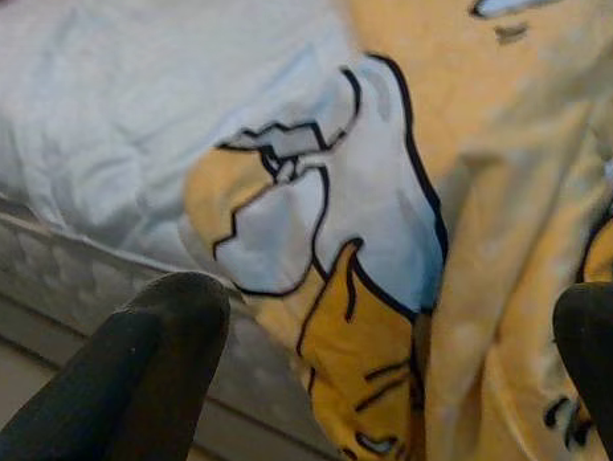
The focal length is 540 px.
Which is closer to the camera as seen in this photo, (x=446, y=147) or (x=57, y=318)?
(x=446, y=147)

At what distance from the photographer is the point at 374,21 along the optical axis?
508mm

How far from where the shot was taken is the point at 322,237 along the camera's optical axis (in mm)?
350

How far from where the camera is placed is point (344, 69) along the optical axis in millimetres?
420

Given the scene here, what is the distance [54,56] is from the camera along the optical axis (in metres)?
0.714

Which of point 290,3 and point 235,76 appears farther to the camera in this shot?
point 290,3

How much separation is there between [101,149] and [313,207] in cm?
28.6

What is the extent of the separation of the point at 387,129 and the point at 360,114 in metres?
0.036

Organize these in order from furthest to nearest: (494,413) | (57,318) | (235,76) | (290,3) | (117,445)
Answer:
(57,318) → (290,3) → (235,76) → (494,413) → (117,445)

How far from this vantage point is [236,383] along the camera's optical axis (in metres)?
0.566

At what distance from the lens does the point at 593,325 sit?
0.277 feet

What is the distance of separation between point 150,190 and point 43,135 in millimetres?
182

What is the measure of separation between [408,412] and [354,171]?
0.160m

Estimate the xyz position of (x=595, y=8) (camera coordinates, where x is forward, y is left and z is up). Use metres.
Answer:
(0.335, -0.187, 0.144)

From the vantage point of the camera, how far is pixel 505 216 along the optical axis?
0.285 meters

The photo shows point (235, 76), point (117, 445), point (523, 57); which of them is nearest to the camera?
point (117, 445)

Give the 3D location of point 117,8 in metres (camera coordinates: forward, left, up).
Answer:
(0.814, 0.275, 0.324)

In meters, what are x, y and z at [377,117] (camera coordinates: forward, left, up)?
(0.367, -0.049, 0.077)

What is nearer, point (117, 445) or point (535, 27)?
point (117, 445)

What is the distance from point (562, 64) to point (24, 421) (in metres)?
0.331

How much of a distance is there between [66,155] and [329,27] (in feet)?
1.001

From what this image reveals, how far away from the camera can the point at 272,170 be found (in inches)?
16.18

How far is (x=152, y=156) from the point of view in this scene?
0.512 m
